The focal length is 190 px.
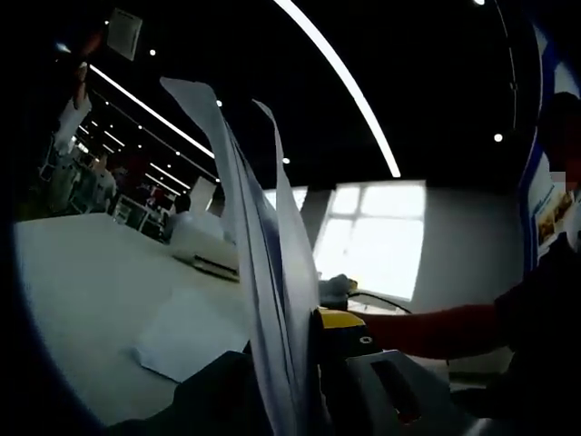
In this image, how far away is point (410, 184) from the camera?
265.8 centimetres

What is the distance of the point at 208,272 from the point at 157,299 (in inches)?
20.32

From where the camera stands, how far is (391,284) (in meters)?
2.212

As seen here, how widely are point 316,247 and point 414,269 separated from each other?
1605 millimetres

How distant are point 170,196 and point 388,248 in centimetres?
623.1

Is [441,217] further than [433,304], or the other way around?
[441,217]

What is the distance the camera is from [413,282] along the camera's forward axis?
2.049 m

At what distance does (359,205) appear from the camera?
307.1 centimetres

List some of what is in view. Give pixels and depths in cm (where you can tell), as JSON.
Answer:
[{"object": "lifted papers", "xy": [263, 272]}, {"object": "white printer", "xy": [207, 243], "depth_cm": 70.7}]

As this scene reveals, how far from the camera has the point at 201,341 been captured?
16.6cm

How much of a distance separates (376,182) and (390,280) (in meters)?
1.647

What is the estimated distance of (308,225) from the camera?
3.487m

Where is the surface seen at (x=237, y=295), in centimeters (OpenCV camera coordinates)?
(-20.3, 22.6, 50.4)

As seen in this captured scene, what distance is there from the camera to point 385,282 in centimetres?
227.4

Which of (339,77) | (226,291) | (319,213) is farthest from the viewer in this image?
(319,213)

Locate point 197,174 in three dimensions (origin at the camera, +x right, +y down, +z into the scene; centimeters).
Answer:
(-327.8, -130.5, 498.0)

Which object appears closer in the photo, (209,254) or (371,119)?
(209,254)

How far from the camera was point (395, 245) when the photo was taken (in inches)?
95.39
